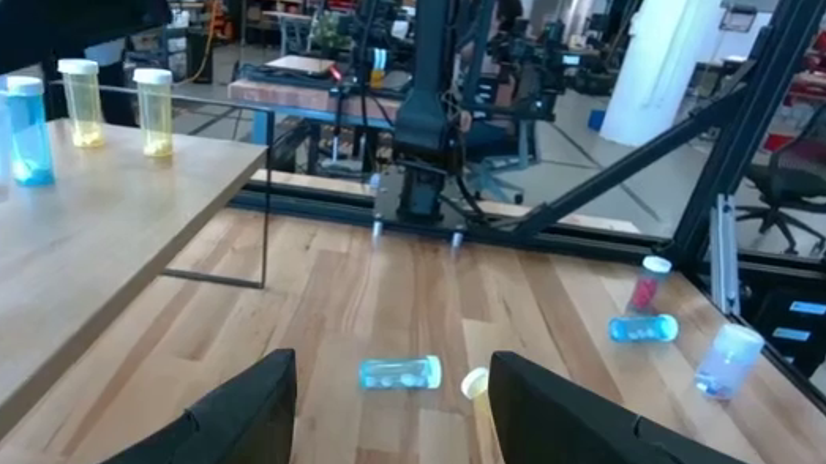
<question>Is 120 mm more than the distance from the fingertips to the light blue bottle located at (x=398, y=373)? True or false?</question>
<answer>false</answer>
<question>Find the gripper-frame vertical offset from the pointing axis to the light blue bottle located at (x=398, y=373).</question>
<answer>152 mm down</answer>
